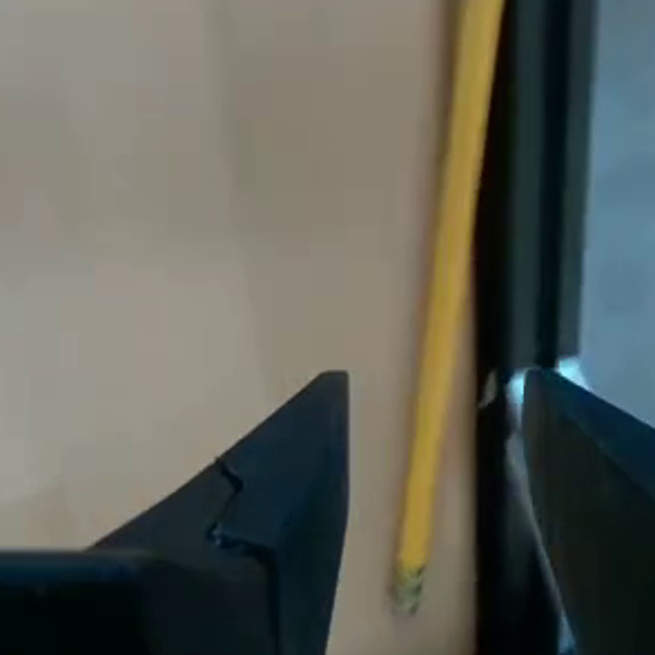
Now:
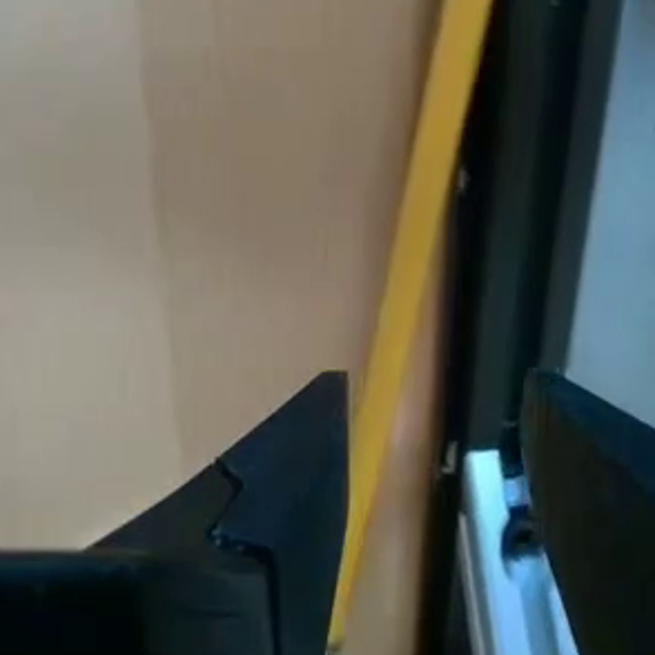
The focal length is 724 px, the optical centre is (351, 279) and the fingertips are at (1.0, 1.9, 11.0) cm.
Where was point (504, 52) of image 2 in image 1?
[514, 26]
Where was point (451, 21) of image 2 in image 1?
[472, 3]
